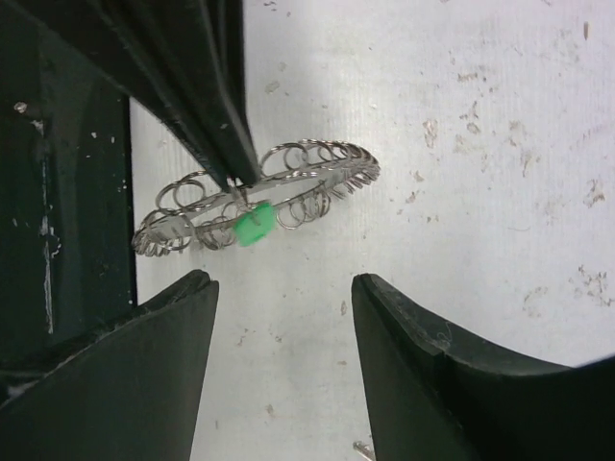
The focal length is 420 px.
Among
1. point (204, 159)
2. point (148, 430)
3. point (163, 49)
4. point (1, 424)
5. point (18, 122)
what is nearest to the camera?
point (1, 424)

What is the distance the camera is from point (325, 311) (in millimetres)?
318

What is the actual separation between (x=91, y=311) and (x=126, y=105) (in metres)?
0.159

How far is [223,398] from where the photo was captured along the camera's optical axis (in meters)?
0.317

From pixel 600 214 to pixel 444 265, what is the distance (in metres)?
0.126

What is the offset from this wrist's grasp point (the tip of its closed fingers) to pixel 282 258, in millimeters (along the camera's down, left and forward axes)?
(3, 10, 166)

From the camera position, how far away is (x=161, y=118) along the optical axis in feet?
0.441

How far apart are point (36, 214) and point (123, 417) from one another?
0.296 m

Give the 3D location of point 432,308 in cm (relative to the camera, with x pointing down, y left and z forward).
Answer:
(5.9, -9.5, 32.1)

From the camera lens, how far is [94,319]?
0.310 metres

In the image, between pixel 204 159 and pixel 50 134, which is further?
pixel 50 134

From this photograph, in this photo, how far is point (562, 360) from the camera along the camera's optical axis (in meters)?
0.326

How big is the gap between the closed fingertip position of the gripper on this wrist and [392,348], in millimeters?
60

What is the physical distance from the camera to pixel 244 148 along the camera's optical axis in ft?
0.492

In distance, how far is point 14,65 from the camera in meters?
0.300

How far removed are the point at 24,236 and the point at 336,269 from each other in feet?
0.780

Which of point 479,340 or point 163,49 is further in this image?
point 163,49

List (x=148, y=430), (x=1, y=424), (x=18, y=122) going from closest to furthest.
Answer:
(x=1, y=424) → (x=148, y=430) → (x=18, y=122)

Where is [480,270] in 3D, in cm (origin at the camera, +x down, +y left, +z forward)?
(3.0, -13.1, 32.1)

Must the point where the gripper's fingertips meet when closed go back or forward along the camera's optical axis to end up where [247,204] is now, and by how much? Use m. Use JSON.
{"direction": "forward", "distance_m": 0.032}

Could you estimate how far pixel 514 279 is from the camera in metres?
0.323

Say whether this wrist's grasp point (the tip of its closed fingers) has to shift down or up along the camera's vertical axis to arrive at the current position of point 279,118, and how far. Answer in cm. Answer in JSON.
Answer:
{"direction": "up", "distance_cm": 10.2}

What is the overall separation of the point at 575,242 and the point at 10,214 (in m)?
0.430

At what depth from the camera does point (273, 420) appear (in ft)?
1.046

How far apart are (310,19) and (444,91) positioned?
0.114 m

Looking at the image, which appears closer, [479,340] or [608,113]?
[479,340]

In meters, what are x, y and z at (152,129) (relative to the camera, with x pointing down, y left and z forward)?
(-0.076, 0.117, 0.309)
